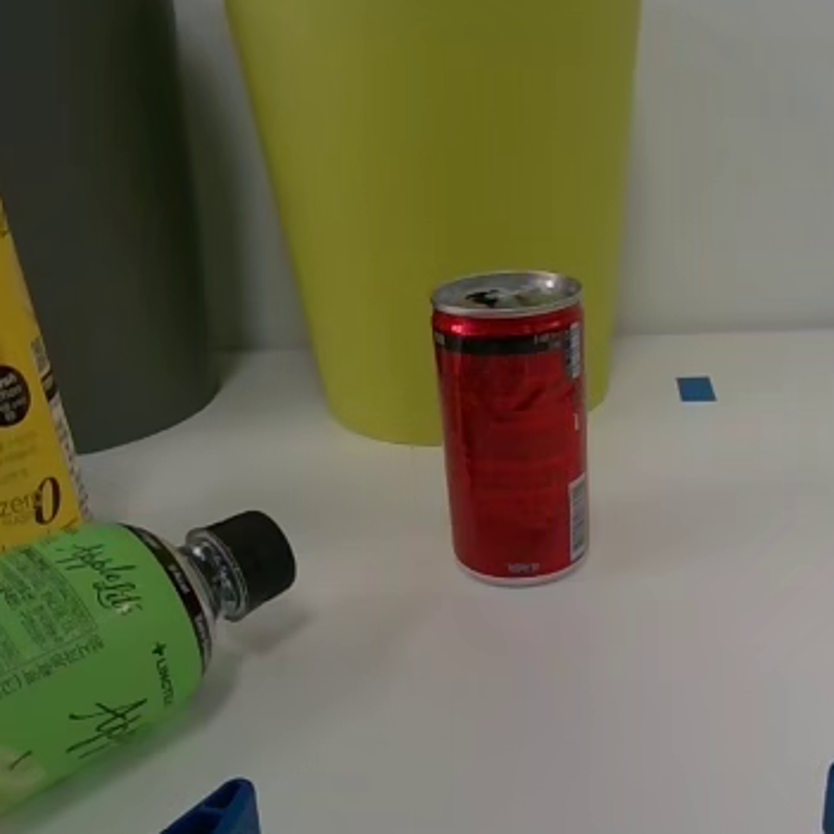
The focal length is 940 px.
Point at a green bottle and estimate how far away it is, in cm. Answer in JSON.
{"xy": [72, 649], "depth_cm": 23.6}
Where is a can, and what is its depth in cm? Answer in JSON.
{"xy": [512, 369], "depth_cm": 30.1}
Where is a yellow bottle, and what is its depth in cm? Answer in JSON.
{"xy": [24, 459], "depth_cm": 32.3}
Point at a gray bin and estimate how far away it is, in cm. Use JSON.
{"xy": [77, 62], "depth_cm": 39.3}
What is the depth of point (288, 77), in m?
0.39
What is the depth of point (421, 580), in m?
0.35
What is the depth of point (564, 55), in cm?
38.5
